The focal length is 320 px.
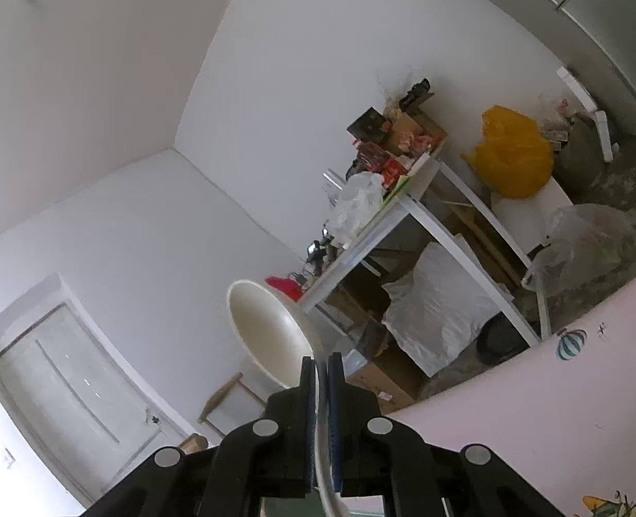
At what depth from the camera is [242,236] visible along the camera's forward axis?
8.540 ft

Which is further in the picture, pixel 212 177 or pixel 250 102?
pixel 212 177

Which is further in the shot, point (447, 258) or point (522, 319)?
point (447, 258)

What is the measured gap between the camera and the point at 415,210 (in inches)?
30.77

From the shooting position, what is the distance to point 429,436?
0.350 metres

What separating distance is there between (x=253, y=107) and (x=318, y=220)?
1.045 metres

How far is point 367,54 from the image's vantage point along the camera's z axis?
1707 mm

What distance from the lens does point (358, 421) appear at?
82 mm

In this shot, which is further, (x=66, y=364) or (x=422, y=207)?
(x=66, y=364)

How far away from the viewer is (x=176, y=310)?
1916 millimetres

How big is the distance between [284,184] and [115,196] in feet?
4.600

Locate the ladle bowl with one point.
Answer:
(270, 339)

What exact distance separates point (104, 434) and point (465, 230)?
2336 mm

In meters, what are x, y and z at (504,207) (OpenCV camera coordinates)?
(0.922, -0.269, 1.363)

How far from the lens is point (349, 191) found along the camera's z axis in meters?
0.990

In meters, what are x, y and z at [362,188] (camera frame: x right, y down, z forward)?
(0.134, -0.217, 0.950)

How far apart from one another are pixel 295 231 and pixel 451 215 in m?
1.353

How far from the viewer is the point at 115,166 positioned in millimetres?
2212
